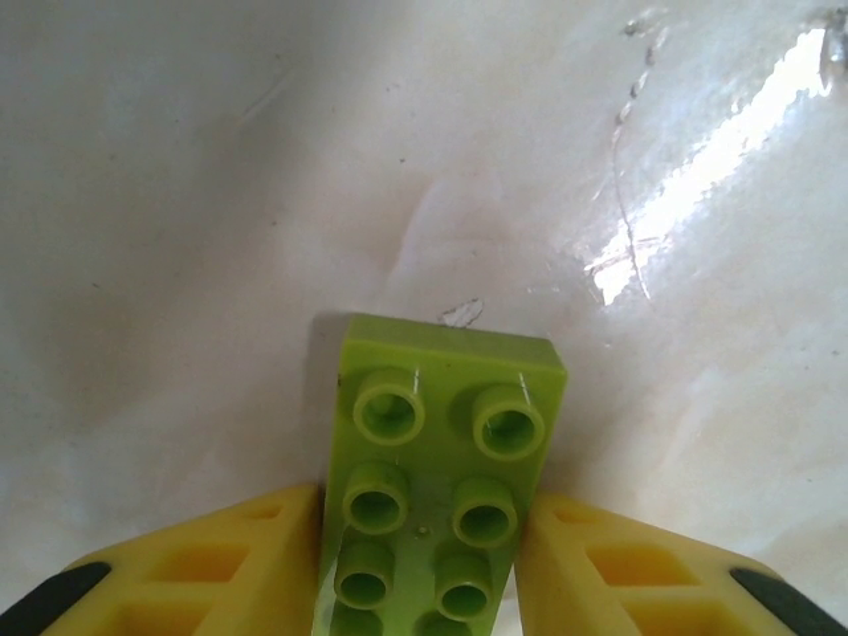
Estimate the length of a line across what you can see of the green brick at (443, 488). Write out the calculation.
True size ≈ 3.1 cm
Edge pixels: (330, 473), (531, 501)
Apparent size = √((531 - 330)² + (501 - 473)²) = 203 px
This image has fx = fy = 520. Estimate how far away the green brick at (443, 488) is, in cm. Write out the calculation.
Distance from the camera = focal length × true size / apparent size = 520 × 3.1 / 203 = 7.9 cm
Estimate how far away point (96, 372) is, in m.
0.083
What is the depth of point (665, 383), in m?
0.082
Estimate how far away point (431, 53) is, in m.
0.065
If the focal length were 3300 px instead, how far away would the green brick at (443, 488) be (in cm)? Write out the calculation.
Distance from the camera = focal length × true size / apparent size = 3300 × 3.1 / 203 = 50.4 cm
